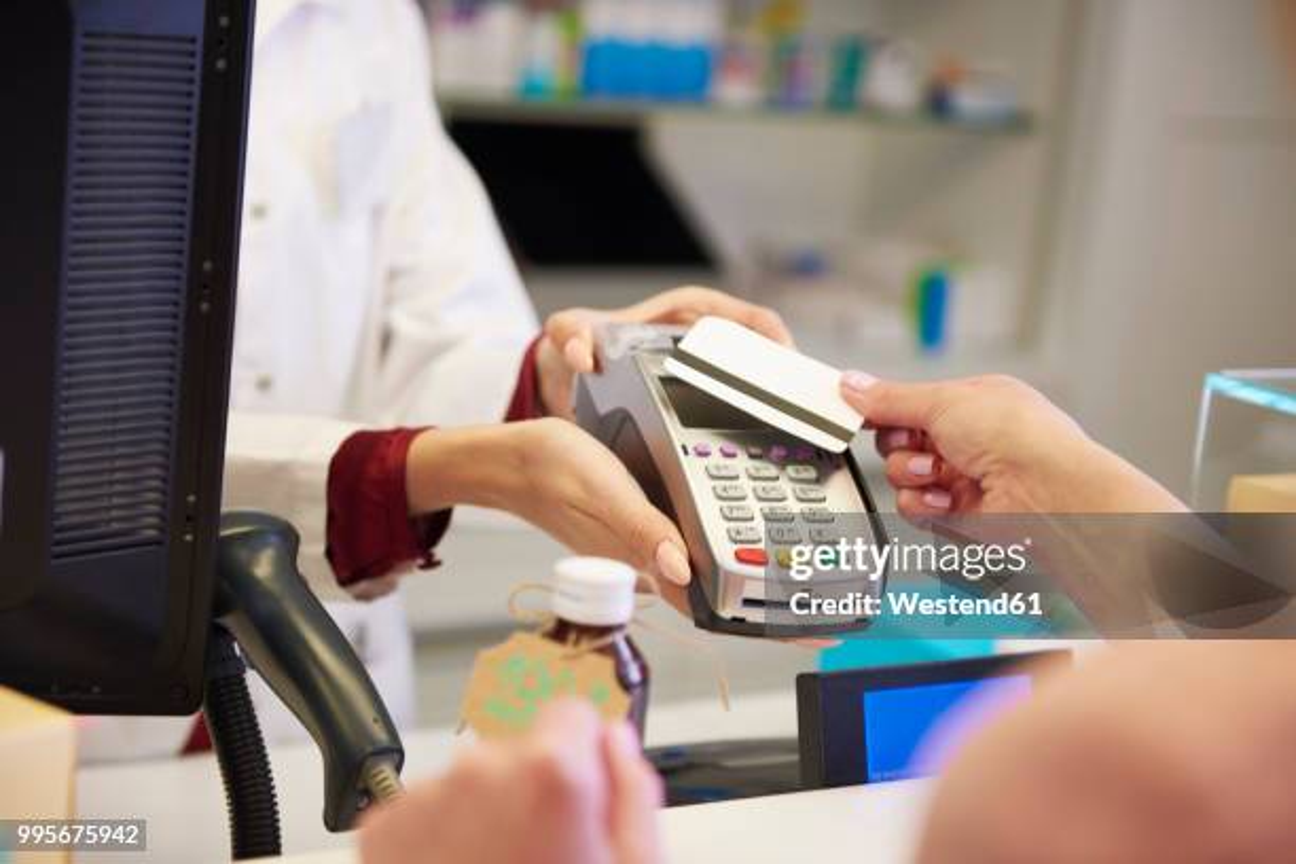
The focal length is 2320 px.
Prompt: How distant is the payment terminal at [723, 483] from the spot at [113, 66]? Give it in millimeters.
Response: about 302 mm

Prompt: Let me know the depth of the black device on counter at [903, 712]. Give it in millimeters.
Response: about 993 mm

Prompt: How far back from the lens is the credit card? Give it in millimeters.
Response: about 1016 mm

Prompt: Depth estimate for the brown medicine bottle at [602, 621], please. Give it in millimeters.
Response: about 894 mm

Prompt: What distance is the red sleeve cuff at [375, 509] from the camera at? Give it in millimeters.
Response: about 1151 mm

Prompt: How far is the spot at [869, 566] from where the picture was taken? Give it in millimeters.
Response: about 973 mm

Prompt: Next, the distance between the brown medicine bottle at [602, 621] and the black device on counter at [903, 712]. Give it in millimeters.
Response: about 168 mm

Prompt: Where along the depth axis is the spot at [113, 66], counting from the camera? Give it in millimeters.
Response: about 871 mm

